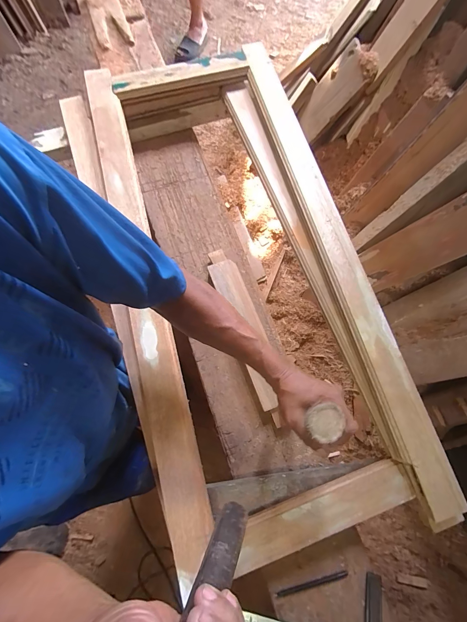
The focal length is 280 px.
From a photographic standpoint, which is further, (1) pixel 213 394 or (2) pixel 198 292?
(1) pixel 213 394

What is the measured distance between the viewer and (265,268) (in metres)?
1.297

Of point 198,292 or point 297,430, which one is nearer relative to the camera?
point 297,430

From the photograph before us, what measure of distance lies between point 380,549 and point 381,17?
1.958m

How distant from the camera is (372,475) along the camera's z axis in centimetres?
47.0

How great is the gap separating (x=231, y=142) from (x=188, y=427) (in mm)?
1617

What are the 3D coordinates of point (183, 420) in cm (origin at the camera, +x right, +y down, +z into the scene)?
(-8.8, 20.5, 48.7)

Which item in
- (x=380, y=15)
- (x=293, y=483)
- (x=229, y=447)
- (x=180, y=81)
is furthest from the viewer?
(x=380, y=15)

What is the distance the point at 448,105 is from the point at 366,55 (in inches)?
17.81

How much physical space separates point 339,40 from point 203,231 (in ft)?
3.698

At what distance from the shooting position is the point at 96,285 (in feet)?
1.018

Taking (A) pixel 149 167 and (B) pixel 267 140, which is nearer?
(B) pixel 267 140

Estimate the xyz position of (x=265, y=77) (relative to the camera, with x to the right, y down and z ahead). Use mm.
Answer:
(92, -607, 806)

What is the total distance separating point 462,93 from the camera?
29.81 inches

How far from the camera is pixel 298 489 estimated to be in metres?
0.490

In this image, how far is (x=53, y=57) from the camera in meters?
1.896

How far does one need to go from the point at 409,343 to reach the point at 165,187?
85.9cm

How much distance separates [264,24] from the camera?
1.927m

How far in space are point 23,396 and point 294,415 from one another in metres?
0.298

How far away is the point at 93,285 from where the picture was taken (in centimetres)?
30.9

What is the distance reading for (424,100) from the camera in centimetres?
90.6

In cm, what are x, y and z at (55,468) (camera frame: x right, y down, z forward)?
(-21.3, 19.5, 33.0)

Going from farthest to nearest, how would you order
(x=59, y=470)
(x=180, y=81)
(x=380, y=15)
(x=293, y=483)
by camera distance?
(x=380, y=15)
(x=180, y=81)
(x=293, y=483)
(x=59, y=470)
